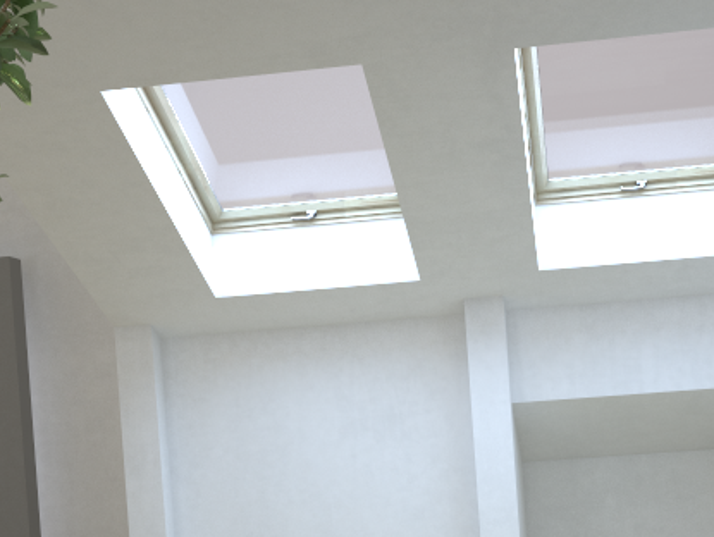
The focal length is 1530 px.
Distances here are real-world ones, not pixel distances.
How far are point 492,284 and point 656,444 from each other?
1.56 meters

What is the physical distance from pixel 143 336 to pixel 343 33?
275 centimetres

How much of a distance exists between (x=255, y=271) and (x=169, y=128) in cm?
102

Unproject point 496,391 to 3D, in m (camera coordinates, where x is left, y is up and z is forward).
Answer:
(-0.71, -0.63, 7.78)

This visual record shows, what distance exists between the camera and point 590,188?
759 centimetres

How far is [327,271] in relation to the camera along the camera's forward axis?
7737 mm

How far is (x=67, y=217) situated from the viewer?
707 centimetres

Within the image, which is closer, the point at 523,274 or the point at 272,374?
the point at 523,274

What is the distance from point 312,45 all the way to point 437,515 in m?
2.97

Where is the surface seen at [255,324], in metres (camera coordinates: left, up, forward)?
(0.54, -0.30, 8.09)

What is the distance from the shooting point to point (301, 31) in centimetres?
586

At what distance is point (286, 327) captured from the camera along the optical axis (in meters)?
8.13

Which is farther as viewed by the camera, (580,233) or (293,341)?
(293,341)

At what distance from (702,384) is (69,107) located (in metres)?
3.52

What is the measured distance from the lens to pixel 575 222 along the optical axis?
758 cm

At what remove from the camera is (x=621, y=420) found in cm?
817

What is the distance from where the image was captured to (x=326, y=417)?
8.06 m

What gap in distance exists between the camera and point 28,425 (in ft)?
29.4

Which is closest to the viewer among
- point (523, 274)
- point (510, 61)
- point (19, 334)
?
point (510, 61)

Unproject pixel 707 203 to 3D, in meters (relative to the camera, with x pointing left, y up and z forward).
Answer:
(-1.71, 0.31, 7.50)

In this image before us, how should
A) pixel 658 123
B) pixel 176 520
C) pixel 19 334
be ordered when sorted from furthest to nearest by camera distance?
1. pixel 19 334
2. pixel 176 520
3. pixel 658 123

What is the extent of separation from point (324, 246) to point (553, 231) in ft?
3.75

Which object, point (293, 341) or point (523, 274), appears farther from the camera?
point (293, 341)
